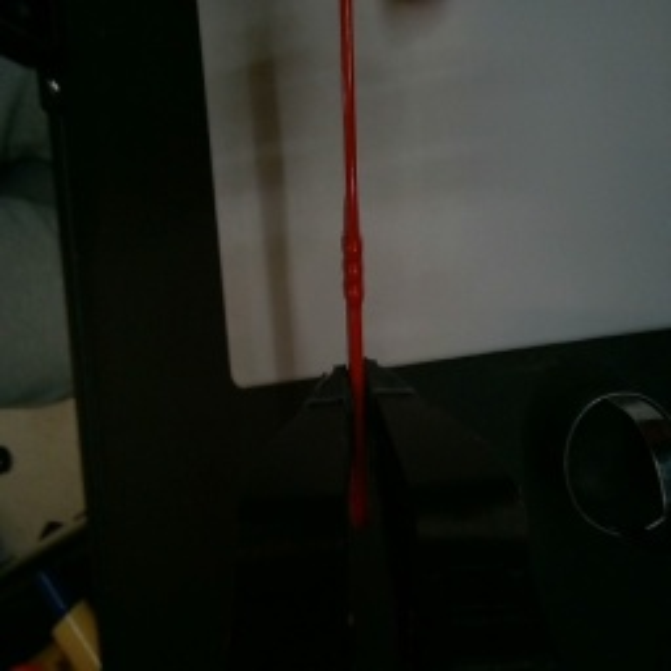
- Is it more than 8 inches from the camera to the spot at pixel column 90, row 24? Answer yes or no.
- yes
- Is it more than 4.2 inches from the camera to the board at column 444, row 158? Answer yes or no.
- yes
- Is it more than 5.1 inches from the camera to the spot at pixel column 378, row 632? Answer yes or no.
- yes
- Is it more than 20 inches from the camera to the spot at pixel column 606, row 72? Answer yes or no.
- no
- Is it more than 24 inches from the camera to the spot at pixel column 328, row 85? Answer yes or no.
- no
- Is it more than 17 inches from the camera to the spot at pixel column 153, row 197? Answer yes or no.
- no
